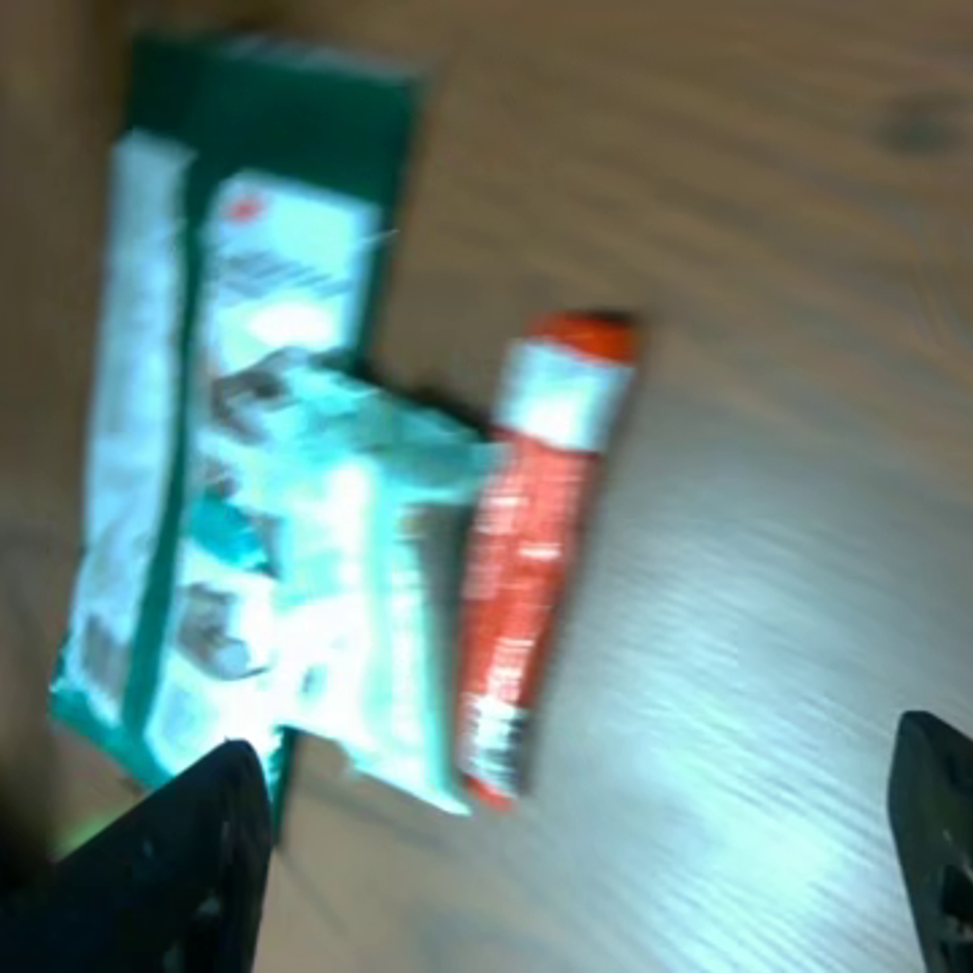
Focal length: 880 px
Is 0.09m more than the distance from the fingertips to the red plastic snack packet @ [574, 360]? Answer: No.
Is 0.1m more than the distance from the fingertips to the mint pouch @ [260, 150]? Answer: No.
